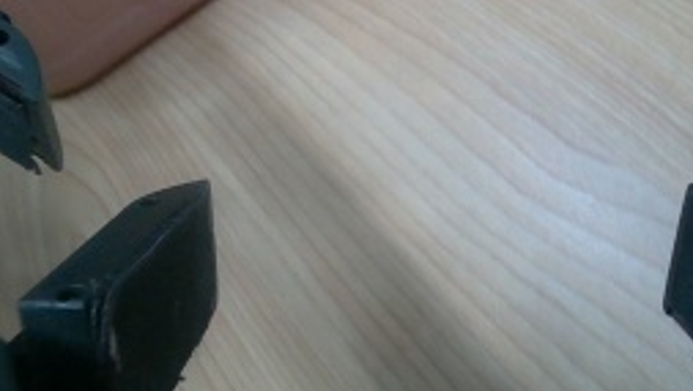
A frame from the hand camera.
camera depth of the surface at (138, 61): 235 millimetres
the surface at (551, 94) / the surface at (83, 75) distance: 171 millimetres
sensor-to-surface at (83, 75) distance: 230 millimetres
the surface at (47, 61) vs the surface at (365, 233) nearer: The surface at (365, 233)
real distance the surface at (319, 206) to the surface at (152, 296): 97 millimetres
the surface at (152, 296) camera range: 73 millimetres
